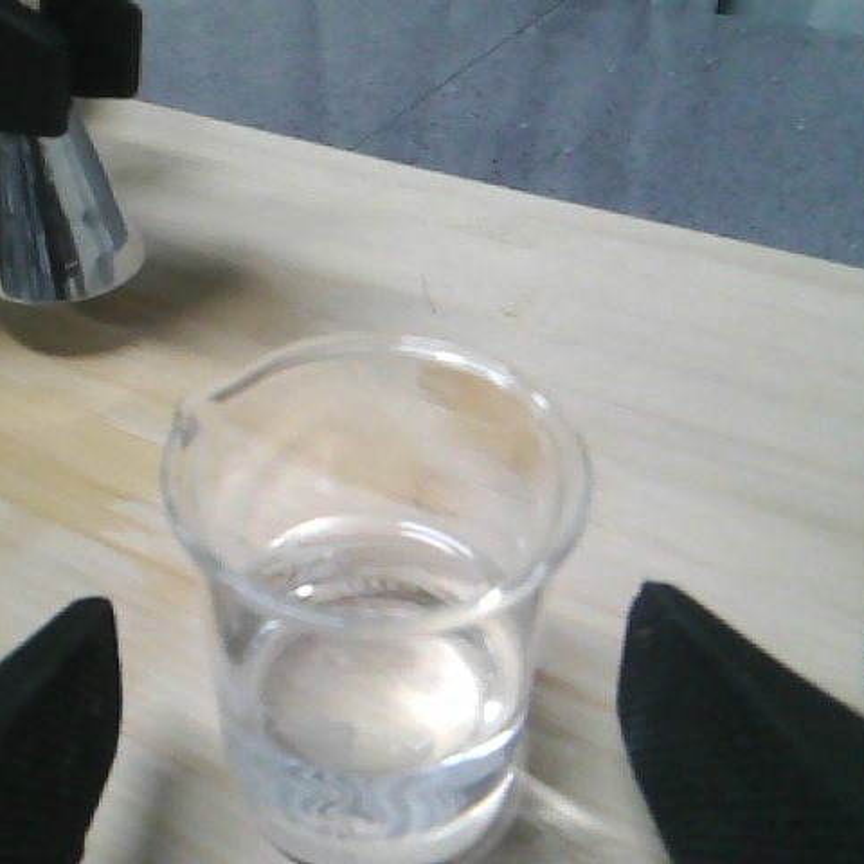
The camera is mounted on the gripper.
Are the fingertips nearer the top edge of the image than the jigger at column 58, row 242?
no

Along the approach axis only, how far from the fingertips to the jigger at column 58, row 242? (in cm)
11.0

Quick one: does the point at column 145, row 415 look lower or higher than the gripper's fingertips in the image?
higher

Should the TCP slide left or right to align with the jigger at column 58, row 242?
left

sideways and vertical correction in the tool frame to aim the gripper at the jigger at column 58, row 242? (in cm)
7.4 to the left / 3.6 up

